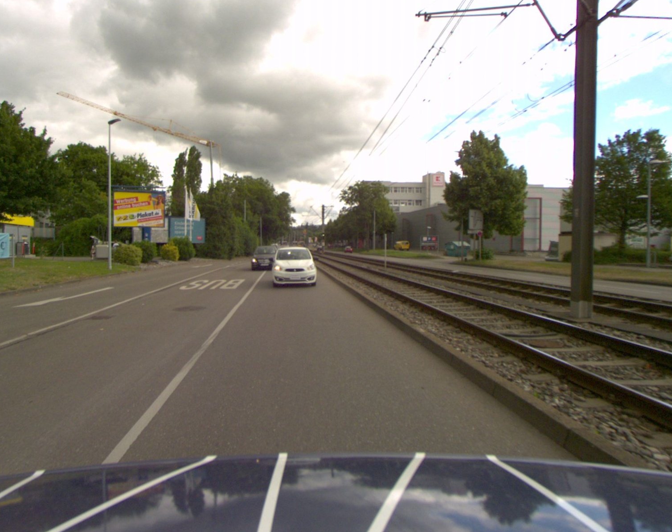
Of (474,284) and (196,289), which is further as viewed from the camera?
(474,284)

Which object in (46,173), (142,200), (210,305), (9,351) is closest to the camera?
(9,351)

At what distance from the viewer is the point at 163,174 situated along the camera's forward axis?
63.7 meters

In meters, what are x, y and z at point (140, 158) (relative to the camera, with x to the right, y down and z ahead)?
(-33.21, -18.00, 63.54)

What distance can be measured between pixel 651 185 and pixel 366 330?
2475 cm

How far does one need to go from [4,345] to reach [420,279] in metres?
14.7

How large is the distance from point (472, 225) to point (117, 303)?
32.0 meters

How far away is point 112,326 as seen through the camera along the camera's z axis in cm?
843

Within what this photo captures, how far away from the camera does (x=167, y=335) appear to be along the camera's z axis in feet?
24.6

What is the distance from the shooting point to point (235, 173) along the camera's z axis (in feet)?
199

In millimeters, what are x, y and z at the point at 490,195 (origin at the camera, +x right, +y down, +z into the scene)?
(12787, -6047, 36555)

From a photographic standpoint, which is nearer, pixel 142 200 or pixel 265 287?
pixel 265 287

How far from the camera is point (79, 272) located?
1763cm

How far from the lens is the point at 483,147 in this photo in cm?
3656

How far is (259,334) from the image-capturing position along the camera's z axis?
24.9 ft

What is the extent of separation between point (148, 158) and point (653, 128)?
63.3 meters

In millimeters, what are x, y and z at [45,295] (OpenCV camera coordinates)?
(-9888, 998, 12531)

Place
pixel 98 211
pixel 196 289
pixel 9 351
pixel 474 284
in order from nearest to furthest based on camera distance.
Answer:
pixel 9 351 < pixel 196 289 < pixel 474 284 < pixel 98 211

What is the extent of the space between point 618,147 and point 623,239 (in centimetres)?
645

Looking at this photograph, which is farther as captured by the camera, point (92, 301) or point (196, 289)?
point (196, 289)

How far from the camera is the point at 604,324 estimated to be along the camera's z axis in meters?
8.78

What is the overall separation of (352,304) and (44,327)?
295 inches

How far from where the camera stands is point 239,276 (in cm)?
2178
